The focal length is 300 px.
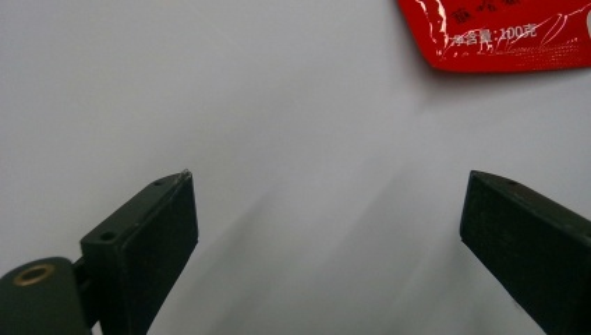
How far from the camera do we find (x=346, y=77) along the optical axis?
15.1cm

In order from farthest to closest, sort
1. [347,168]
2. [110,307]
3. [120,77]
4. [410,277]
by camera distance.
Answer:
[120,77], [347,168], [410,277], [110,307]

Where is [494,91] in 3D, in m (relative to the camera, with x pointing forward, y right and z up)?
(0.139, 0.092, 0.035)

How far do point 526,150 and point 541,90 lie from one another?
3.4cm

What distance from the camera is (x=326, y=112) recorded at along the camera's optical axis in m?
0.143

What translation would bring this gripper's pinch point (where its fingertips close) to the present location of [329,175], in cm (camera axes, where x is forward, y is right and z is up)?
(1.5, 0.5, 0.4)

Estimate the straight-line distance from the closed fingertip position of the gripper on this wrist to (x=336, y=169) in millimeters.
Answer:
19

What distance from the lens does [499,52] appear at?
0.134 m

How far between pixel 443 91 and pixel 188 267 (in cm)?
13.6

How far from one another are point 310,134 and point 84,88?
12.8 centimetres

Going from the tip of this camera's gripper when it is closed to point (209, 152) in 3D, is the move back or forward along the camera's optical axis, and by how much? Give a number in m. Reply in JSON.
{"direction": "forward", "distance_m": 0.026}

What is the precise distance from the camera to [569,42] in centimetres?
13.4

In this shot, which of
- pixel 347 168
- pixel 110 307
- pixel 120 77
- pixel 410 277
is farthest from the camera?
pixel 120 77

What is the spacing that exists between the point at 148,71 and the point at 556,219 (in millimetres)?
181

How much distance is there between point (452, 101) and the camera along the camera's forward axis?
5.47 inches

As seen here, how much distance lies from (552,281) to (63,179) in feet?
0.593

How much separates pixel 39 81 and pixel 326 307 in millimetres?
194

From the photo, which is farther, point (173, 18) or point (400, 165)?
point (173, 18)

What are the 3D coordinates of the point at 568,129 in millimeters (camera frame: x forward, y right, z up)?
(128, 116, 16)

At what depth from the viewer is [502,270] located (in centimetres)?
7.8

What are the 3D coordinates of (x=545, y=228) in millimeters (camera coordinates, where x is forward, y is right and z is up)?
(65, 54, -13)

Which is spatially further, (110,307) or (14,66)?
(14,66)

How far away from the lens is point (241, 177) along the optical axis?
0.132m

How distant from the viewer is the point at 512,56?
134mm

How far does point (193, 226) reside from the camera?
0.089 meters

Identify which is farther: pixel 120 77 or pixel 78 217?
pixel 120 77

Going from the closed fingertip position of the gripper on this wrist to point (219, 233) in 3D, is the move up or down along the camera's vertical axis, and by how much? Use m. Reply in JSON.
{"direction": "down", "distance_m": 0.019}
